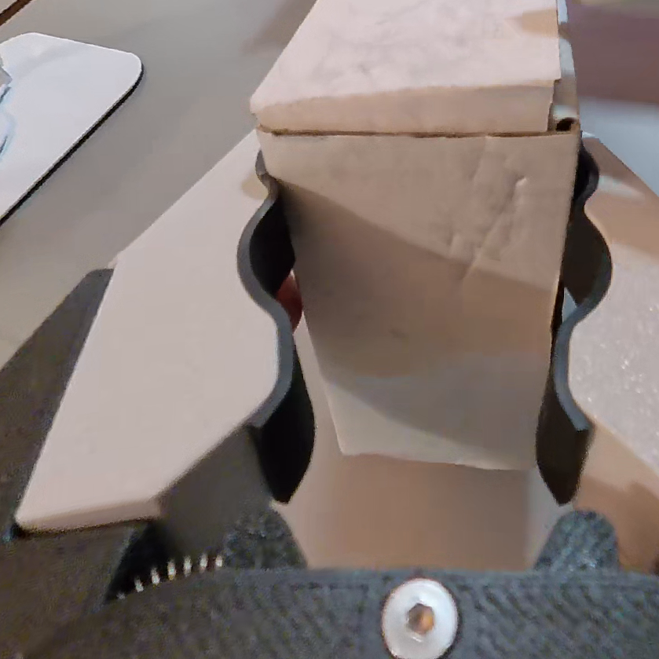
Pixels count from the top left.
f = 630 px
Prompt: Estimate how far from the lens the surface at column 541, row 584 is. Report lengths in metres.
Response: 0.056

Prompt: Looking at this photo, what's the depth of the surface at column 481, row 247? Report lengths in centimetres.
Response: 11.0

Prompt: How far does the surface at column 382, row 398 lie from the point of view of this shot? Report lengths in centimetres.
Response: 15.3

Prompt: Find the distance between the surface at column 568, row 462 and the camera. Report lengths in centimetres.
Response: 7.5

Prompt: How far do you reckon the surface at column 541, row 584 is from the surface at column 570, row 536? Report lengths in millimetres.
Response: 8

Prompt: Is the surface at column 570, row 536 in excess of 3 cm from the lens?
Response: Yep.

